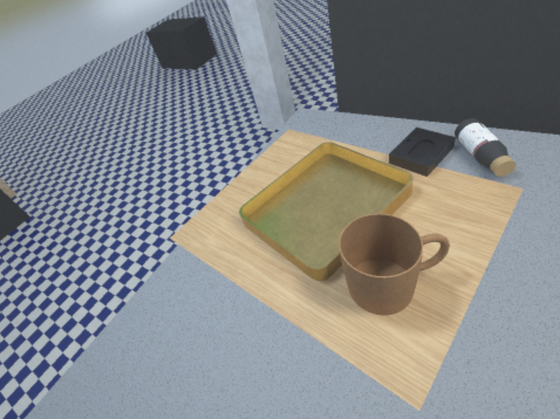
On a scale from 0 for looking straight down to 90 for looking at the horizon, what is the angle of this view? around 45°
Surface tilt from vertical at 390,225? around 1°
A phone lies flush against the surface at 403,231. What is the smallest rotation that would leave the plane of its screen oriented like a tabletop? around 89°
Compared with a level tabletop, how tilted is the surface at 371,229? around 88°
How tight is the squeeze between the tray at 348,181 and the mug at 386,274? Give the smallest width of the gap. around 16 mm
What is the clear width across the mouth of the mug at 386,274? around 88 mm
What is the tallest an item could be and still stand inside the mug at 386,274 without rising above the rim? around 90 mm
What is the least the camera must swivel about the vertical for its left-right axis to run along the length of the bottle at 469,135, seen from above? around 84°
